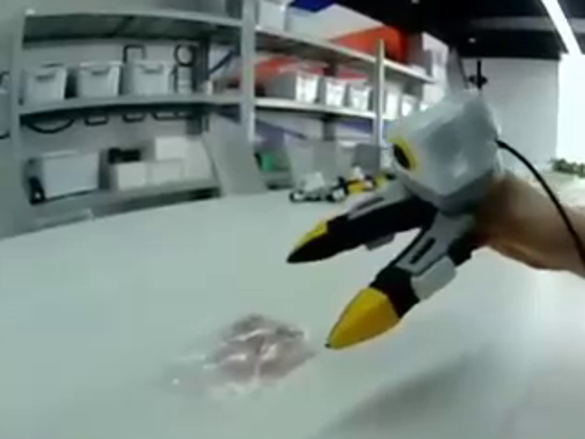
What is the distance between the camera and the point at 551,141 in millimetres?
4414

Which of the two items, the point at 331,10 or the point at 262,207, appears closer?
the point at 262,207

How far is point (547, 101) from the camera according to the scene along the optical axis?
4.37 m

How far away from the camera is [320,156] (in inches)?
112.51

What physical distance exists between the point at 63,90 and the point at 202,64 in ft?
3.67

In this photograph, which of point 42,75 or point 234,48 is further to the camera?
point 234,48

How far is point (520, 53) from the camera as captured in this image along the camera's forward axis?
4.49 m

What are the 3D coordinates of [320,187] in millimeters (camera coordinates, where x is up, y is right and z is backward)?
(99, 86, -1186)

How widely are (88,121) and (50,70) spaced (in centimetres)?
55.7

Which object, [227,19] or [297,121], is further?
[297,121]

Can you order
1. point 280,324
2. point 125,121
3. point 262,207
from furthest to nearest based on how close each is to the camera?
point 125,121, point 262,207, point 280,324

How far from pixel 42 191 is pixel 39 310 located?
1.86 meters

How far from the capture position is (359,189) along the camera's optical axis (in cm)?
128.1

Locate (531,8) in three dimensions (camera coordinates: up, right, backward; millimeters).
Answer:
(2725, 2781, -3520)

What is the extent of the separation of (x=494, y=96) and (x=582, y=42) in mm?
1640

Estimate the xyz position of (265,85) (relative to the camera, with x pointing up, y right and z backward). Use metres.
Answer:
(1.042, -0.204, -2.857)

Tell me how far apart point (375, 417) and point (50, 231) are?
991 mm

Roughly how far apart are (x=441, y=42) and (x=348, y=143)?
261.2 cm

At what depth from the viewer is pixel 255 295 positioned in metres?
0.47

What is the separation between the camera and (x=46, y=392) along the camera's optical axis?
0.833 feet

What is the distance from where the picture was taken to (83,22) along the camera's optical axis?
1.86 m

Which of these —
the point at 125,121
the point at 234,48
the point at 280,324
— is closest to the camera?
the point at 280,324

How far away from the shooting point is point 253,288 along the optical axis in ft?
1.62
